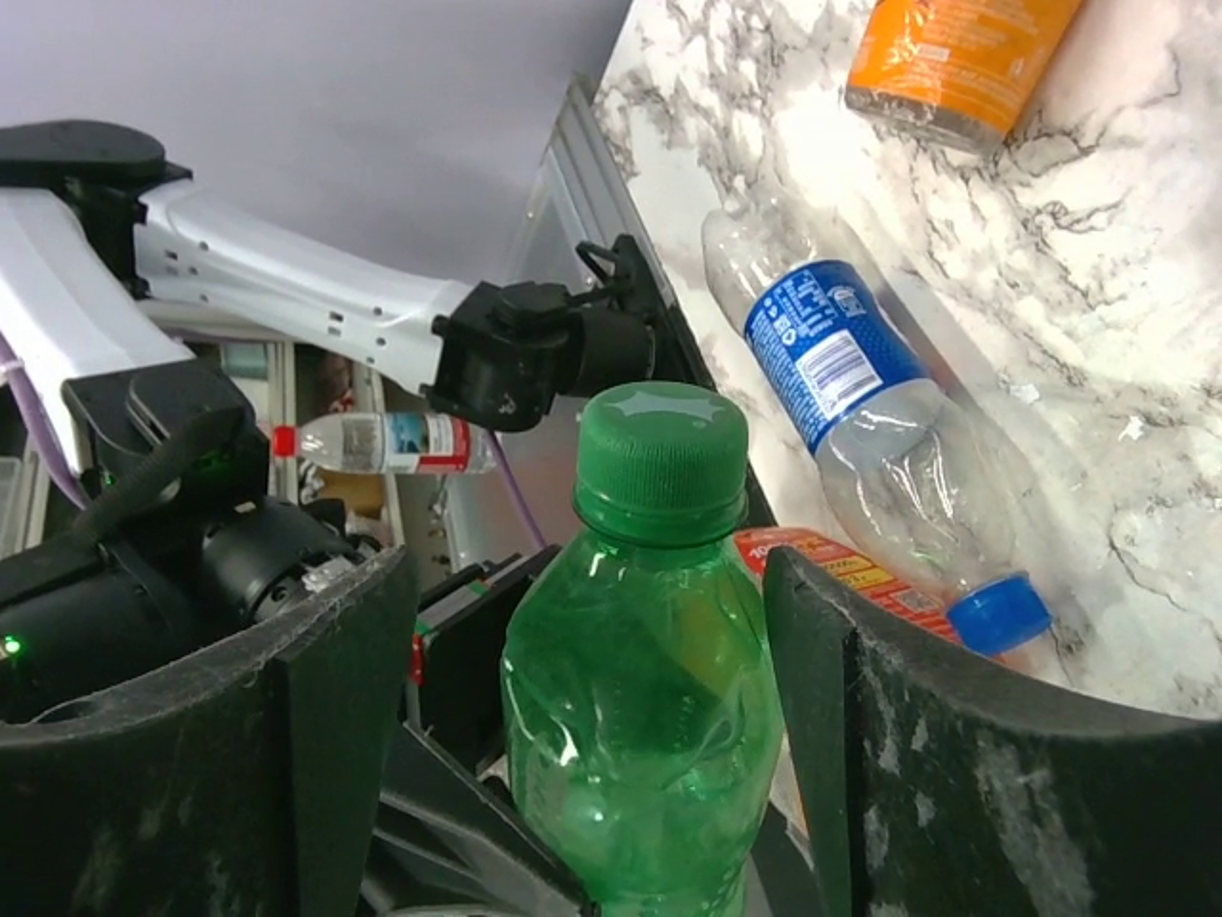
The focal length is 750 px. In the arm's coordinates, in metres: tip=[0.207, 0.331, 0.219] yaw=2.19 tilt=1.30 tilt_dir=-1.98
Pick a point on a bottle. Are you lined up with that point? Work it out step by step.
Bottle: pixel (909, 488)
Going straight down, the gripper lands at: (1153, 546)
Error right in the image ≈ -0.054 m
Error up in the image ≈ 0.022 m
Image right, in the arm's axes = (cos(yaw), sin(yaw)) = (cos(2.19), sin(2.19)) = (-0.580, 0.814)
Image up, in the arm's axes = (-sin(yaw), cos(yaw)) = (-0.814, -0.580)
Move = error right * image right + error up * image up = -0.054 * (-0.580, 0.814) + 0.022 * (-0.814, -0.580) = (0.013, -0.057) m
Target = tip + move = (0.207, 0.331) + (0.013, -0.057) = (0.220, 0.274) m
Length of the move = sqrt(0.013^2 + (-0.057)^2) = 0.058 m
Lined up (within 0.02 m)? 0.058 >= 0.02, so no
